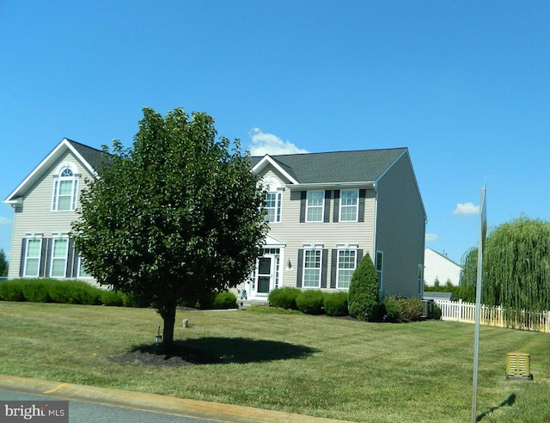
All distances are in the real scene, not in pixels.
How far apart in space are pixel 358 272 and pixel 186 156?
557 inches

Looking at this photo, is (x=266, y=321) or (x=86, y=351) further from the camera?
(x=266, y=321)

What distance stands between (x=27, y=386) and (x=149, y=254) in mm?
3301

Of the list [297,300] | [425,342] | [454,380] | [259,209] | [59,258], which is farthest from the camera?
[59,258]

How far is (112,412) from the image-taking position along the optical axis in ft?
26.2

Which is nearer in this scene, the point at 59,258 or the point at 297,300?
the point at 297,300

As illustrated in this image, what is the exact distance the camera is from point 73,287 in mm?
27172

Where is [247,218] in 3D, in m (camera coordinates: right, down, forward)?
(-0.61, 0.16, 12.63)

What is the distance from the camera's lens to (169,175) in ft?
38.5

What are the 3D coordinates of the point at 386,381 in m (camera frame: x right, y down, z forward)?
(2.05, 3.13, 10.72)

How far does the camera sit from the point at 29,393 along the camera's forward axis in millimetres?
9086

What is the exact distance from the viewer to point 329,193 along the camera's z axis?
27.9 m

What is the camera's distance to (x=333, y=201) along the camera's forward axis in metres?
27.8

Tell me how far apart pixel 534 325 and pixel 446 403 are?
21017mm

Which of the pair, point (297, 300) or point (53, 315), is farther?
point (297, 300)

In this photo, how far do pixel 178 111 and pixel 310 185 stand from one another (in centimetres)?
1535

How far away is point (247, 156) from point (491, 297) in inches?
782

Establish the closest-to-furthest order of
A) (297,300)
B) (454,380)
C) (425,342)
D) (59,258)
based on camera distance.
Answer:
1. (454,380)
2. (425,342)
3. (297,300)
4. (59,258)

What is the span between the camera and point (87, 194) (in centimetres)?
1269

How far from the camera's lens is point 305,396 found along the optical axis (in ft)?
29.8

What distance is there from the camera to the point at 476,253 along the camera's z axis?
31656 millimetres

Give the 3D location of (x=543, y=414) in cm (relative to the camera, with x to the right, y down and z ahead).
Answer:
(381, 288, 825)

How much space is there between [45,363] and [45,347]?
185 cm
